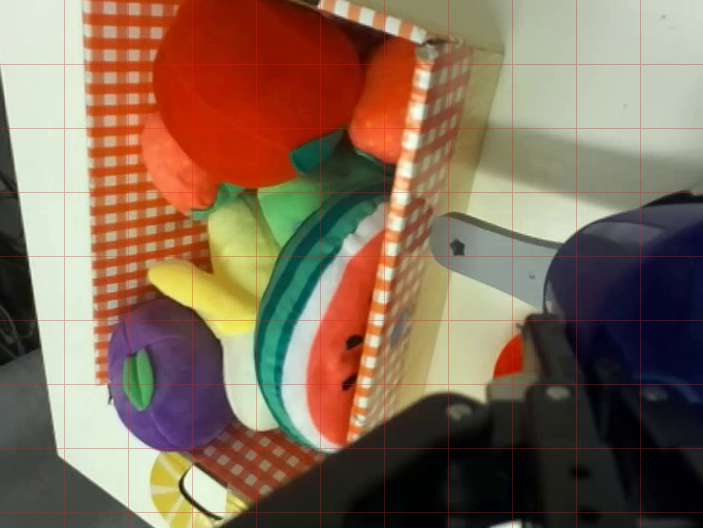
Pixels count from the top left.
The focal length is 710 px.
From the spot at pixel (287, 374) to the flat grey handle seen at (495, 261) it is 10.8 cm.
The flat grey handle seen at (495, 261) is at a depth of 26.9 cm.
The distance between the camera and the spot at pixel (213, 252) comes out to 38.5 cm.
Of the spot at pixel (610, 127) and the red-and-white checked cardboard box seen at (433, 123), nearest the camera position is the red-and-white checked cardboard box seen at (433, 123).
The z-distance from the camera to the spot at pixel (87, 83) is 35.0 cm.
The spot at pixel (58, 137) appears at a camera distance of 57.5 cm.
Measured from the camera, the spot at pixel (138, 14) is 34.4 cm away.
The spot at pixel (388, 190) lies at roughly 30.9 cm from the camera.
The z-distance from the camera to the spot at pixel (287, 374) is 31.8 cm.
